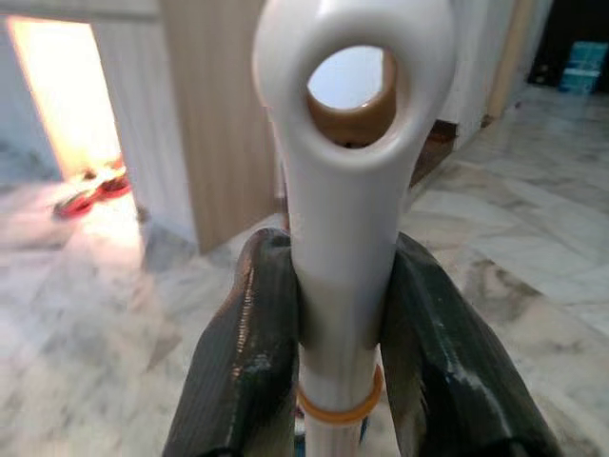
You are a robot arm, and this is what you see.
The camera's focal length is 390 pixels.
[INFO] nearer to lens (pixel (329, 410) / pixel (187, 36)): pixel (329, 410)
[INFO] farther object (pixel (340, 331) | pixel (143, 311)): pixel (143, 311)
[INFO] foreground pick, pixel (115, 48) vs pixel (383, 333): pixel (383, 333)
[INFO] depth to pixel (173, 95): 1071 millimetres
